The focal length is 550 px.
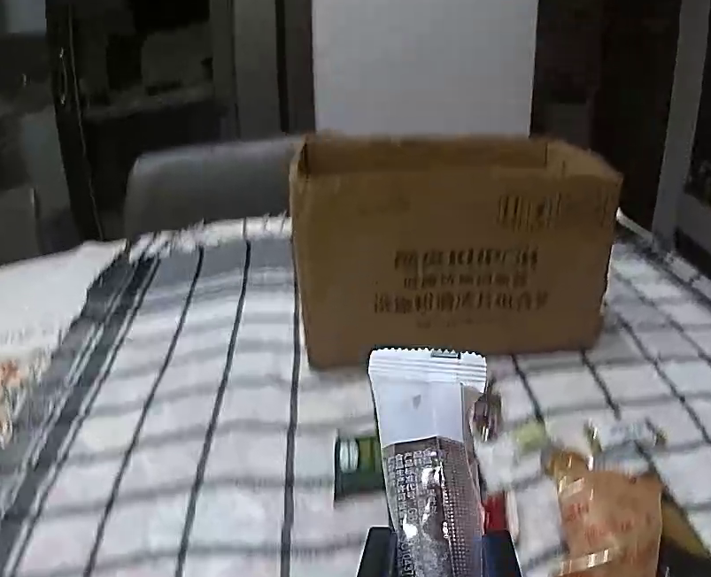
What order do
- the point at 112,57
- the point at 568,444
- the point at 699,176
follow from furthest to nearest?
1. the point at 112,57
2. the point at 699,176
3. the point at 568,444

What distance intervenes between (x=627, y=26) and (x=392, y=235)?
3.248m

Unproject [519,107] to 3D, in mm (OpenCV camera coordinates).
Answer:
(437, -529, 1439)

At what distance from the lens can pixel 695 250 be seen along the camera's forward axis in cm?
222.9

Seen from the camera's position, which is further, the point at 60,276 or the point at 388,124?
the point at 388,124

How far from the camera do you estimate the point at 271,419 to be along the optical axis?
0.369 metres

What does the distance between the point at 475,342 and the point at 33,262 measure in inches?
28.06

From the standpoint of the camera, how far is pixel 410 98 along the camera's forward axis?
143.0 centimetres

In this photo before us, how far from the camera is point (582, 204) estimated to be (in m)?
0.358

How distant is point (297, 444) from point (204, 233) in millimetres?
477

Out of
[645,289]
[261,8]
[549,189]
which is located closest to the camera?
[549,189]

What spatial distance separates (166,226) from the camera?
80.2 cm

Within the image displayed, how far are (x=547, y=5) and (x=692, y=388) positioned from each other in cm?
373.2

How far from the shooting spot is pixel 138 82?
348.6 centimetres

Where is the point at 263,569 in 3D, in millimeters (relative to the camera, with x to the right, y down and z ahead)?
(-53, 144, 256)

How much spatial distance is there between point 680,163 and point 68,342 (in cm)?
273.0

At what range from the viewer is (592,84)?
10.674ft

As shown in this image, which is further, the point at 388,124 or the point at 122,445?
the point at 388,124

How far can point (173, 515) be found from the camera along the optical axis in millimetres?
294

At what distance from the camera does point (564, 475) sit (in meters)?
0.253

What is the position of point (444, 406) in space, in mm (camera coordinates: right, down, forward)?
(22, 29, 132)

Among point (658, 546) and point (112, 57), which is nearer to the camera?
point (658, 546)

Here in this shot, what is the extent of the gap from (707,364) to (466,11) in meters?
1.233
